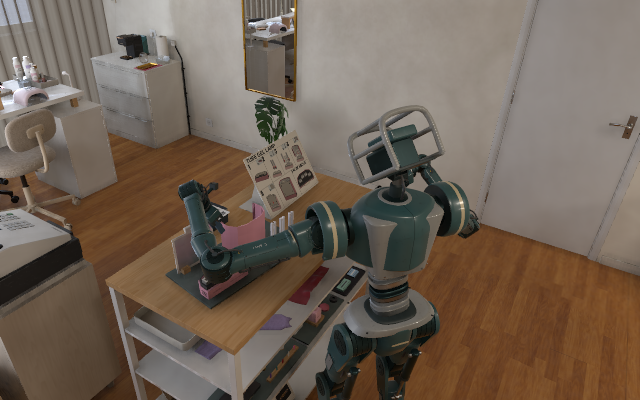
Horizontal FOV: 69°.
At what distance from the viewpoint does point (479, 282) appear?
3.143m

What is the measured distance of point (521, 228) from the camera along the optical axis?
3.592m

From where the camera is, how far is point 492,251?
3.446 metres

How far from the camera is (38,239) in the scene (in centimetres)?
176.5

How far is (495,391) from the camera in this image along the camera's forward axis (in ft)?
7.926

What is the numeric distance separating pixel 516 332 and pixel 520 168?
4.021 ft

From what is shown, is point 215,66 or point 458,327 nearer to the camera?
point 458,327

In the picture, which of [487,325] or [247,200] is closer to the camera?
[247,200]

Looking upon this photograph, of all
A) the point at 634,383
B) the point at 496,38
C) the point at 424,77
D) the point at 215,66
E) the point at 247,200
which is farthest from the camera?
the point at 215,66

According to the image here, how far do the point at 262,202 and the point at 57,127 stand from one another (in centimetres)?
222.3

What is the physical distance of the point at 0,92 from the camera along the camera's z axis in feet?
10.472

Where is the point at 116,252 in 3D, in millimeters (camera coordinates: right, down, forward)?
(-1419, 366, 3264)

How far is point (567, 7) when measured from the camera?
2830 mm

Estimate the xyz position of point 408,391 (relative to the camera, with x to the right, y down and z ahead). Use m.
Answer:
(0.453, 0.980, 2.395)

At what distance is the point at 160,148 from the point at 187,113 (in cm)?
48.3

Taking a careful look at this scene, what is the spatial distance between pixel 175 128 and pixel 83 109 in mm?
1232

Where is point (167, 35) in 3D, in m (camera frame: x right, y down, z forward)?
(-1.498, -1.616, 4.599)

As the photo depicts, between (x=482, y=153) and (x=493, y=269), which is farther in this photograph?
(x=482, y=153)

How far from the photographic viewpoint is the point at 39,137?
10.135 feet

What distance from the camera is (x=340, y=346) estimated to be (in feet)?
5.054

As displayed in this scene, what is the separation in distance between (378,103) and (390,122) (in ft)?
7.966

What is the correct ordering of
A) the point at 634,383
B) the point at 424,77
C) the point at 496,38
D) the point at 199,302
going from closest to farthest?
the point at 199,302 < the point at 634,383 < the point at 496,38 < the point at 424,77

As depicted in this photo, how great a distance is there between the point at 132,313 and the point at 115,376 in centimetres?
55.1
